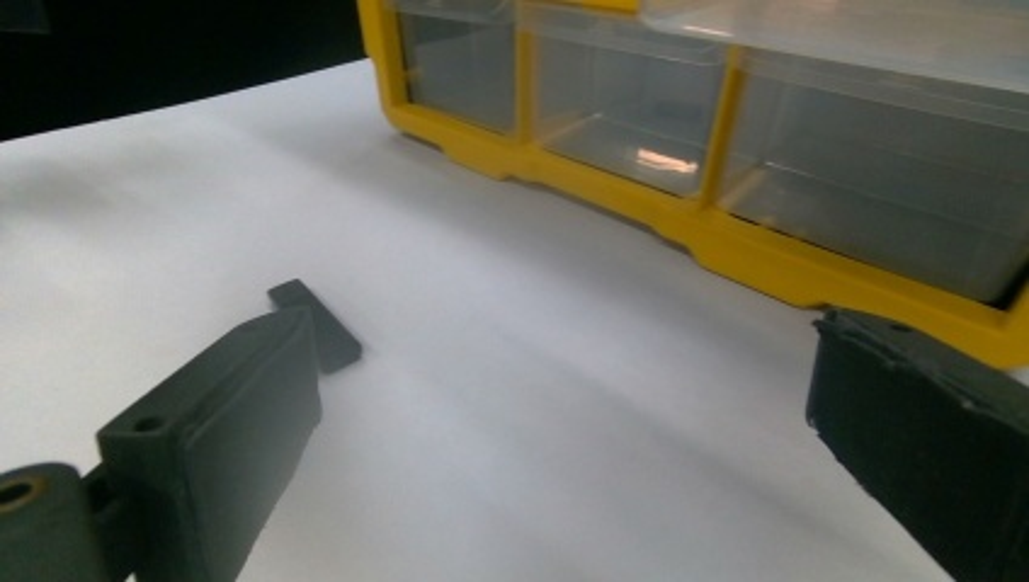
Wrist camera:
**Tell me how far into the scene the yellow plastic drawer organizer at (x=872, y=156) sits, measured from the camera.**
about 203 mm

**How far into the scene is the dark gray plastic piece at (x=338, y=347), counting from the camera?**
about 209 mm

